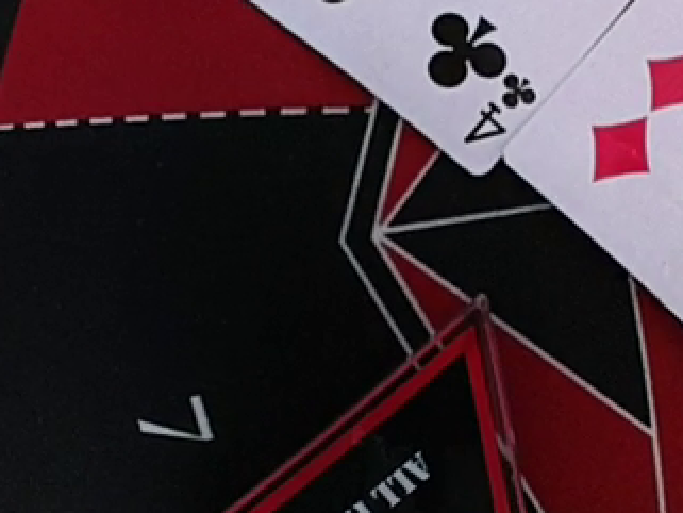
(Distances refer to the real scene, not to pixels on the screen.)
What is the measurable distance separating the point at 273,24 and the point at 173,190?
3.6cm

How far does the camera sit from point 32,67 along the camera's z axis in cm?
13.7

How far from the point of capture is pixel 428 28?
126 mm

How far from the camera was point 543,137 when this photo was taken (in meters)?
0.121

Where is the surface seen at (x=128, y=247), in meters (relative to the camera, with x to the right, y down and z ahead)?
(-0.039, -0.002, 0.130)

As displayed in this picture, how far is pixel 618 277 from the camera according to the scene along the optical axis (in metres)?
0.119

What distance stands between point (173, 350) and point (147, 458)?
2.1 centimetres

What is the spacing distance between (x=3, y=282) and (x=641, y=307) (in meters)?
0.119

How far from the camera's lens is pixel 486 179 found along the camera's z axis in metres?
0.123

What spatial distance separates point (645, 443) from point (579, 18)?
0.077m

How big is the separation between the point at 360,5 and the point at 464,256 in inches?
1.96

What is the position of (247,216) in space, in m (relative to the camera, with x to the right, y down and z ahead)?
(-0.017, -0.007, 0.128)

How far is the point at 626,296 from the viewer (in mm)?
118

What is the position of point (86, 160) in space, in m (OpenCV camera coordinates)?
(-0.049, -0.018, 0.134)

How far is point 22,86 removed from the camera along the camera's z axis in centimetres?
13.7

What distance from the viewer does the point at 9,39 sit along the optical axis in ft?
0.456

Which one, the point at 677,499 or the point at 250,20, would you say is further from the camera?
the point at 250,20

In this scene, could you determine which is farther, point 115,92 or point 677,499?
point 115,92

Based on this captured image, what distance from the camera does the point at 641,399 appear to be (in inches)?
4.56

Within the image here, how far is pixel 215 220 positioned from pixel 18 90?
0.053 meters
